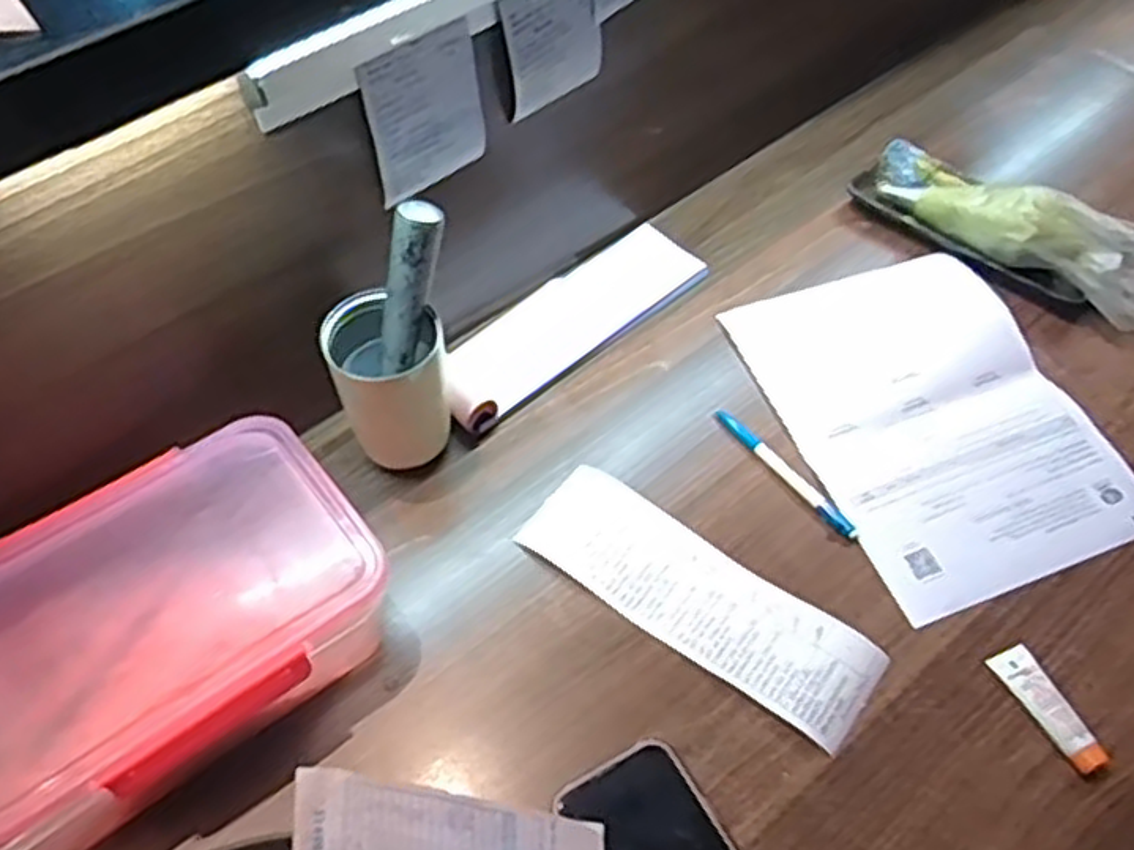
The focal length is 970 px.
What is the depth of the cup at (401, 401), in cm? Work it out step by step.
Edges: (360, 291), (428, 464)
True size: about 12.7 cm
Apparent size = sqrt((428 - 360)^2 + (464 - 291)^2) = 186 px
Distance = focal length * true size / apparent size = 970 * 12.7 / 186 = 66.2 cm
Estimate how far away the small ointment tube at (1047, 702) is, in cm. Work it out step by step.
Edges: (1002, 651), (1103, 769)
True size: about 9.6 cm
Apparent size = sqrt((1103 - 1002)^2 + (769 - 651)^2) = 155 px
Distance = focal length * true size / apparent size = 970 * 9.6 / 155 = 60.1 cm
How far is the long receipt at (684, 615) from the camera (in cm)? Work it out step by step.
Edges: (547, 497), (864, 706)
True size: about 25.3 cm
Apparent size = sqrt((864 - 547)^2 + (706 - 497)^2) = 380 px
Distance = focal length * true size / apparent size = 970 * 25.3 / 380 = 64.6 cm
